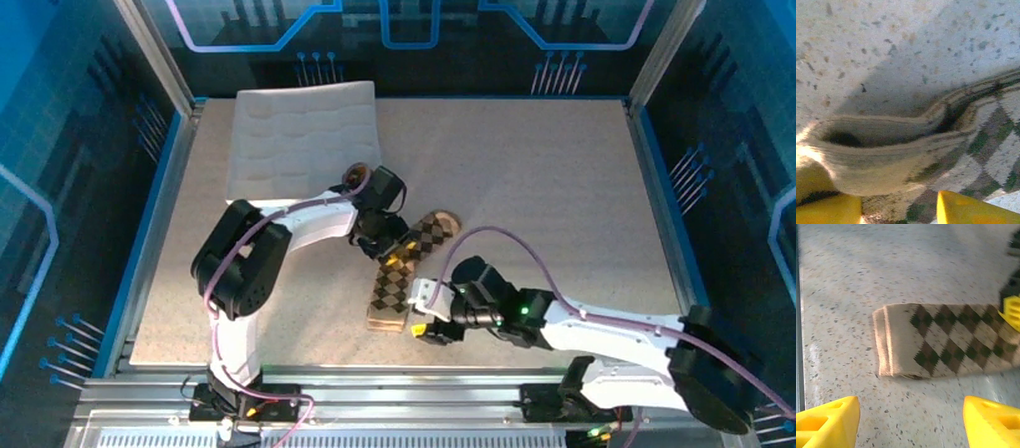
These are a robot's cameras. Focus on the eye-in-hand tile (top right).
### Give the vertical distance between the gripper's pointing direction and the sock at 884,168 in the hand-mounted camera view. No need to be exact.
up 3 centimetres

